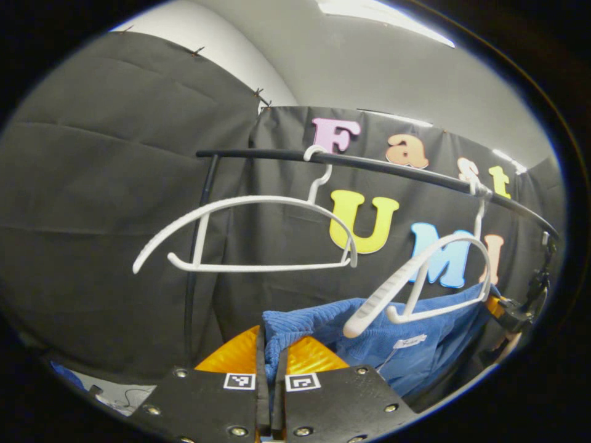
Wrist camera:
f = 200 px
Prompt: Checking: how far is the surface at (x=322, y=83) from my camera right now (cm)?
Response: 207.2cm

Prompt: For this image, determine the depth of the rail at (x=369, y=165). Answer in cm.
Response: 25.7cm

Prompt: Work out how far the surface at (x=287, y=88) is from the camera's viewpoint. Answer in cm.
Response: 219.1cm

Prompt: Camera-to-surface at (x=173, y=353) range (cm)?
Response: 58.0cm

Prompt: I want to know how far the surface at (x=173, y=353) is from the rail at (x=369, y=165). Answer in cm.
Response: 107.9cm

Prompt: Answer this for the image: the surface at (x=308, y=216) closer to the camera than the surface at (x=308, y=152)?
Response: No

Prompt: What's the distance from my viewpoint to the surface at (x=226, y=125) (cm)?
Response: 87.2cm

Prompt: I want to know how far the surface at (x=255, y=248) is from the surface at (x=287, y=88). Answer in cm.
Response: 264.1cm

